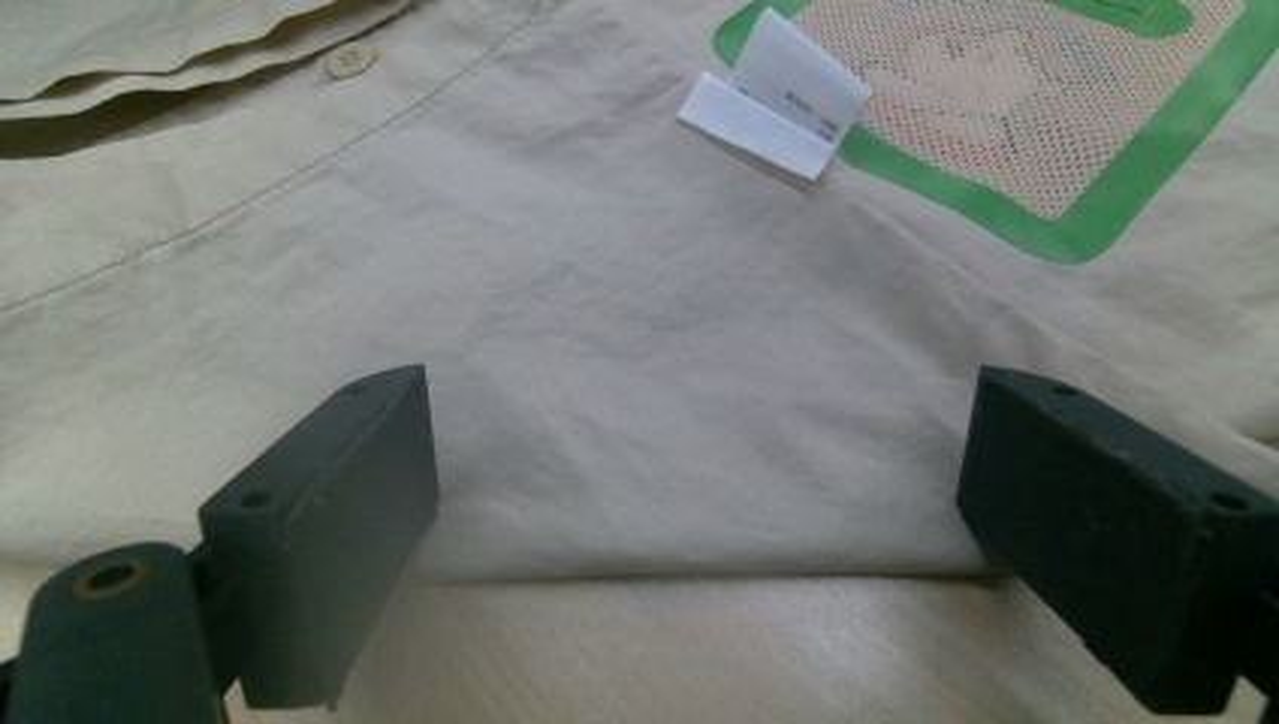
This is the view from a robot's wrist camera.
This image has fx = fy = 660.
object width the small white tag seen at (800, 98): 1.0 inches
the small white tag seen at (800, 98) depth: 4.8 inches
